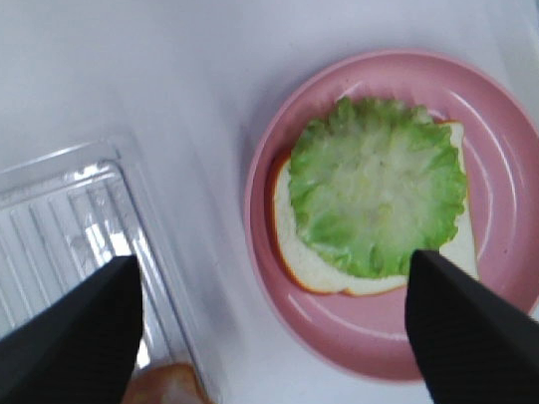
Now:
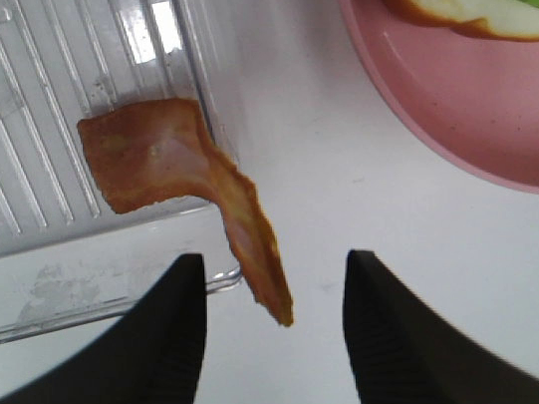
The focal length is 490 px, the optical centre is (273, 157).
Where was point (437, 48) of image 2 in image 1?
[329, 303]
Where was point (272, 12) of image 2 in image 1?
[230, 297]
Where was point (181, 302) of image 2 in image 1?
on the gripper
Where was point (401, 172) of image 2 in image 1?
[326, 383]
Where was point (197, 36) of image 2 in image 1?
[187, 319]
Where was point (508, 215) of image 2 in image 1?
[404, 401]
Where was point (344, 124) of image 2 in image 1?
[284, 357]
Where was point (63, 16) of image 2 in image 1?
hidden
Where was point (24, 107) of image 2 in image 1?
hidden
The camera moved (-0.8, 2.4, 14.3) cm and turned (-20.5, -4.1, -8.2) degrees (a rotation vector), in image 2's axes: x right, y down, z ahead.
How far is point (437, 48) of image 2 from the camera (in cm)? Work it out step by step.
In image 1: (329, 303)
Lens distortion: small
Corrected for the turn = (329, 303) rotated by (20.5, 4.1, 8.2) degrees = (354, 133)
Disparity in y = 133 - 48 = 85 px
Pixels from centre = 133 - 157 = -24 px
Depth = (focal length * move down - pixels from centre * move ahead) / disparity = (490 * 2.4 - (-24) * 14.3) / 85 = (1176 - (-343.2)) / 85 = 1519.2 / 85 = 17.9 cm
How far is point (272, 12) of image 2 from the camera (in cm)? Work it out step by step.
In image 1: (230, 297)
Lens distortion: small
Corrected for the turn = (230, 297) rotated by (20.5, 4.1, 8.2) degrees = (260, 114)
Disparity in y = 114 - 12 = 102 px
Pixels from centre = 114 - 157 = -43 px
Depth = (focal length * move down - pixels from centre * move ahead) / disparity = (490 * 2.4 - (-43) * 14.3) / 102 = (1176 - (-614.9)) / 102 = 1790.9 / 102 = 17.6 cm
